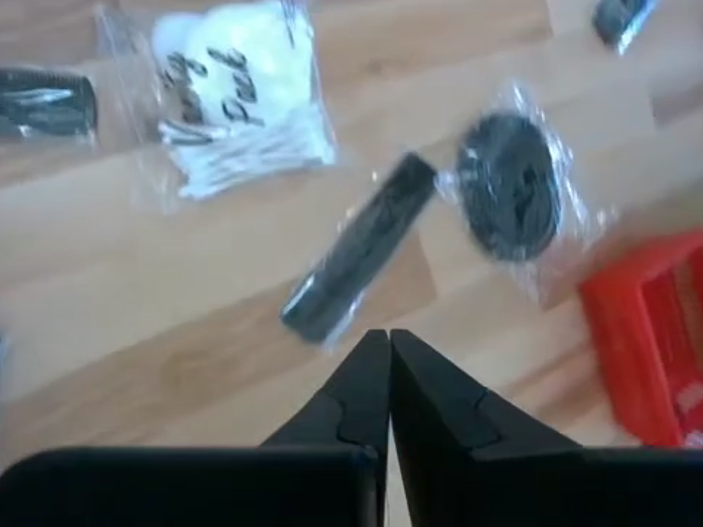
Quick one: depth of pixel <31, 240>?
[A] 0.104 m [B] 0.212 m [C] 0.051 m
[B]
farther from camera: pixel <470, 419> or the dark round disc at <510, 182>?
[A] the dark round disc at <510, 182> [B] pixel <470, 419>
[A]
Say which is more distant from the camera: pixel <254, 397> or pixel <25, 286>.
[A] pixel <254, 397> [B] pixel <25, 286>
[A]
What depth does the camera see pixel <484, 167> at?
[A] 0.299 m [B] 0.441 m
[A]
What is the Euclidean distance between the dark round disc at <510, 182> and pixel <484, 167>?
[A] 0.011 m [B] 0.040 m [C] 0.006 m [D] 0.021 m
[D]
How far does pixel <44, 425> sit from pixel <31, 240>?
[A] 0.055 m [B] 0.203 m [C] 0.131 m [D] 0.085 m
[D]
Compute the norm of the vector from pixel <25, 286> to pixel <254, 397>.
[A] 0.256 m [B] 0.120 m
[B]
Can you tell how far pixel <44, 425> is from the camera?
[A] 0.470 m [B] 0.216 m
[B]
